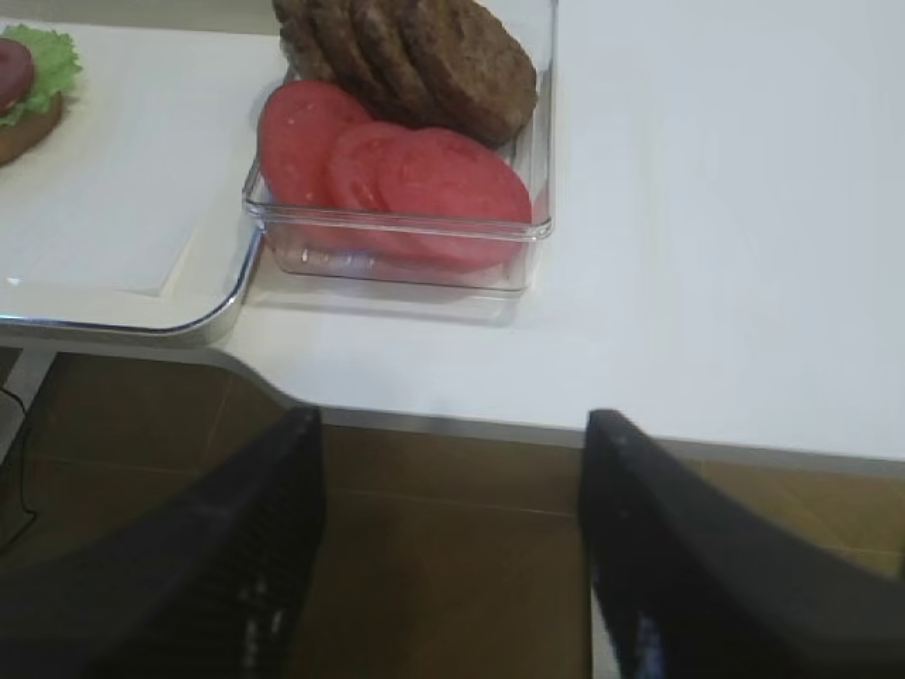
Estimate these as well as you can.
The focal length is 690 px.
(1) If a pointer landed on the hamburger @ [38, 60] when it was meant for the patty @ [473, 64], which direction would correct it, left or right?
Solution: right
(2) To swap the patty and the hamburger, which way should someone at the camera slide the patty, right or left?
Solution: left
